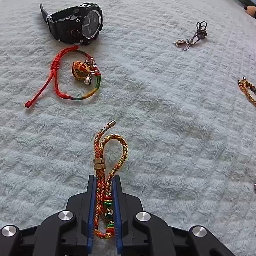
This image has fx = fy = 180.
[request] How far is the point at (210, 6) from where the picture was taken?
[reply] around 0.443m
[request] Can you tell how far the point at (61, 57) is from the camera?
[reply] around 0.179m
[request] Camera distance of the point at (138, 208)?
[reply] around 0.088m
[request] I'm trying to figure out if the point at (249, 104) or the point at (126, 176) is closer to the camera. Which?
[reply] the point at (126, 176)
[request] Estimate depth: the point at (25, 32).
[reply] around 0.198m
